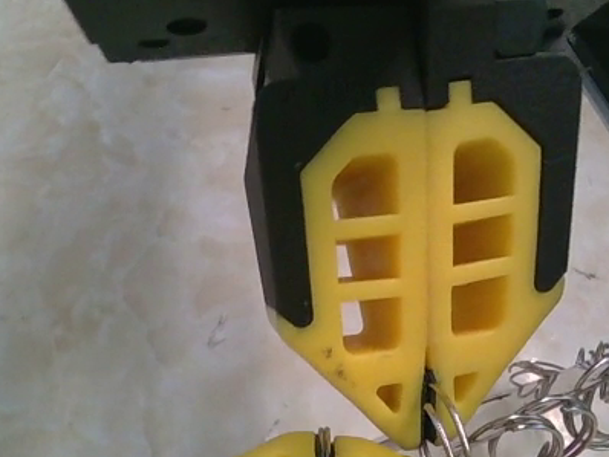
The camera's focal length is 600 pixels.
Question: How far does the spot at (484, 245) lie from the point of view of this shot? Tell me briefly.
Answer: Around 104 mm.

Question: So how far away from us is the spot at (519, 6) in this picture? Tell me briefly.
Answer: Roughly 89 mm from the viewpoint.

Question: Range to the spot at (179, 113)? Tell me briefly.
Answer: 357 mm from the camera.

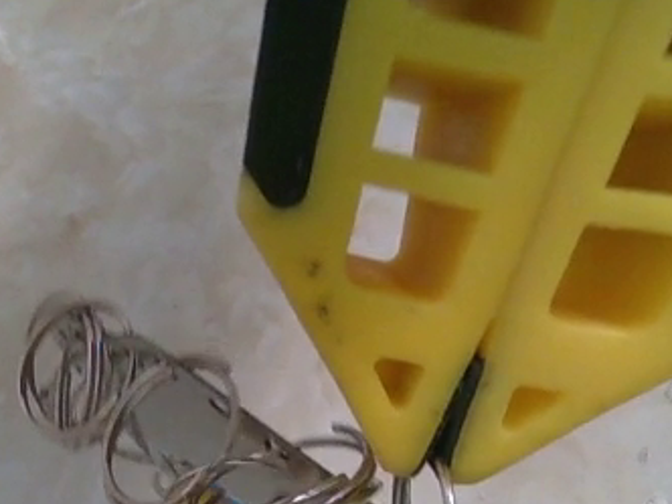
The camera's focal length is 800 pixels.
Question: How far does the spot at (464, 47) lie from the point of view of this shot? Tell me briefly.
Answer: Around 65 mm.

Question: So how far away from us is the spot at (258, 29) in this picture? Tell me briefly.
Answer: Roughly 385 mm from the viewpoint.

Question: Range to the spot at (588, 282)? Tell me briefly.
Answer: 82 mm from the camera.

